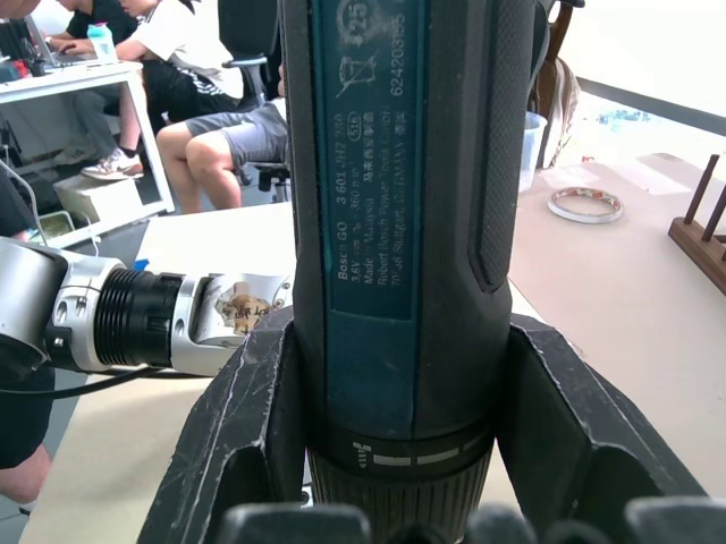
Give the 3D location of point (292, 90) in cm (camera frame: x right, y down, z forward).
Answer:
(-1.0, -2.5, 6.3)

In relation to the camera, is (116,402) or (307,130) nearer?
(307,130)

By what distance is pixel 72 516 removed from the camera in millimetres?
269

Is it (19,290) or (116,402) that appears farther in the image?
(116,402)

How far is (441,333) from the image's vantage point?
66mm

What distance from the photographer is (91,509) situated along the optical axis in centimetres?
27.3

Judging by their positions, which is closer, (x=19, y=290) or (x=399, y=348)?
(x=399, y=348)

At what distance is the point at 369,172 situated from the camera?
0.202 ft

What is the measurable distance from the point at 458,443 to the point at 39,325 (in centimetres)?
25.4

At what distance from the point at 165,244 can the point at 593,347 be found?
473mm

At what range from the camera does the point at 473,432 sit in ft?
0.249

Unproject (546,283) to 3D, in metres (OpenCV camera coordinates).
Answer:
(0.182, 0.017, 0.449)

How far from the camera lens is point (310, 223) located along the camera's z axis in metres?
0.066

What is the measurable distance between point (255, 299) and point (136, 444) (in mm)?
153

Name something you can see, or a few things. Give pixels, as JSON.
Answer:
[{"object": "desk", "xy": [67, 86]}]

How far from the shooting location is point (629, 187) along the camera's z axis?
62.3 cm

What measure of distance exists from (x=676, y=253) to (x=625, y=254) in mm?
55

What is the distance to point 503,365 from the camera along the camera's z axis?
7.7 centimetres
